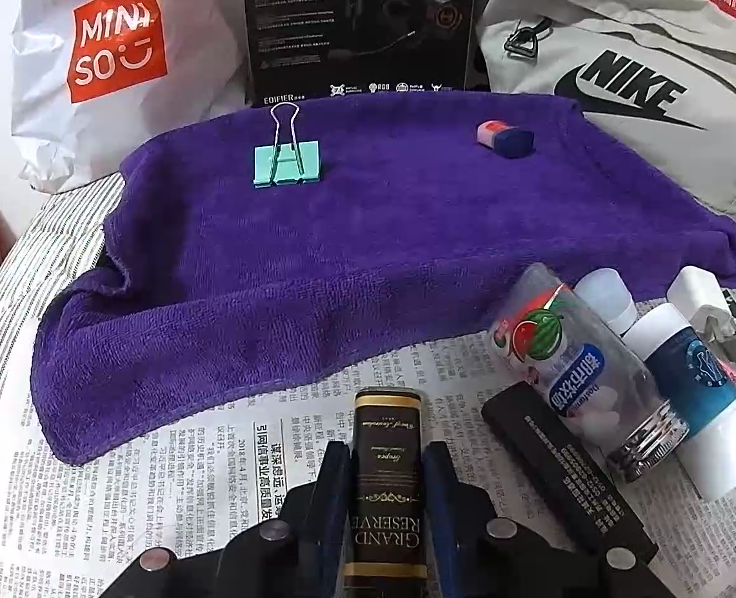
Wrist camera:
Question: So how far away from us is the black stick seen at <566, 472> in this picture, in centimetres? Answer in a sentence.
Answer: The distance between the lens and the black stick seen at <566, 472> is 10.4 centimetres.

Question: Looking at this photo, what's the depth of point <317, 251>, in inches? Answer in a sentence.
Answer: The distance from the camera to point <317, 251> is 7.5 inches.

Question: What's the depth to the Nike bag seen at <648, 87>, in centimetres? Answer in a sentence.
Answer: Measured from the camera, the Nike bag seen at <648, 87> is 24.9 centimetres away.

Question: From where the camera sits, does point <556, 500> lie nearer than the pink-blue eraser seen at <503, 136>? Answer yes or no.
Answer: Yes.

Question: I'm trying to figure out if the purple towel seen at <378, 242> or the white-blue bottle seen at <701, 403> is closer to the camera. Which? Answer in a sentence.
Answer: Of the purple towel seen at <378, 242> and the white-blue bottle seen at <701, 403>, the lower depth value goes to the white-blue bottle.

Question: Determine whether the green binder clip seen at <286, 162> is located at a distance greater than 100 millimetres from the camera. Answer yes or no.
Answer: Yes.

